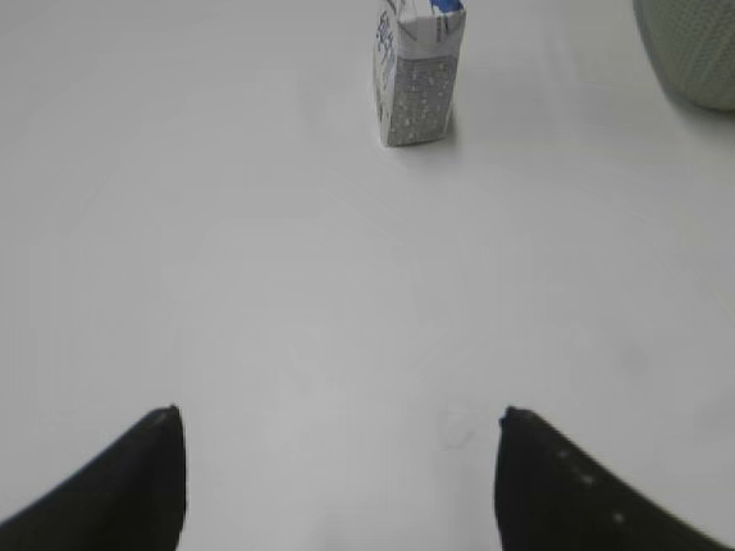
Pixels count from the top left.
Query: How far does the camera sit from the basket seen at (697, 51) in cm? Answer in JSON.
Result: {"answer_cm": 37.9}
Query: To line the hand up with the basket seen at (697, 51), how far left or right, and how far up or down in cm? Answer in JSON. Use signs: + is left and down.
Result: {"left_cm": -21.6, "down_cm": -7.3}
